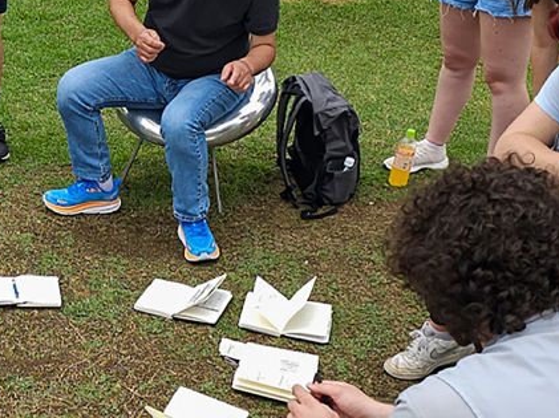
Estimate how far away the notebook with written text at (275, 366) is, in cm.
297.5
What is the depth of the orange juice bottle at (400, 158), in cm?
427.3
